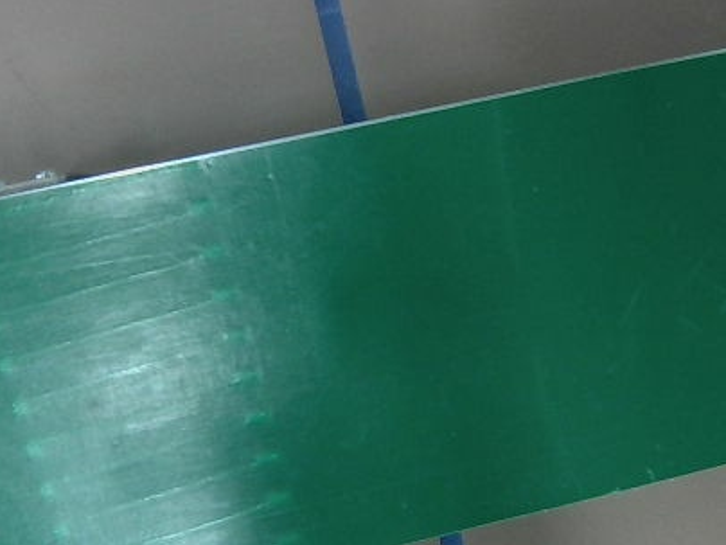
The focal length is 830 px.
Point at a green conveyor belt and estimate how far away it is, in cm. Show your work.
Position in the image: (230, 369)
Edge pixels: (401, 117), (485, 520)
Apparent size = √((485 − 401)² + (520 − 117)²) = 412 px
True size ≈ 14.7 cm
Distance = focal length × true size ÷ apparent size = 830 × 14.7 ÷ 412 = 29.6 cm
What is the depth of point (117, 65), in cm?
33.1
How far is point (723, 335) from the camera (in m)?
0.310
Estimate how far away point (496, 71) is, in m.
0.351
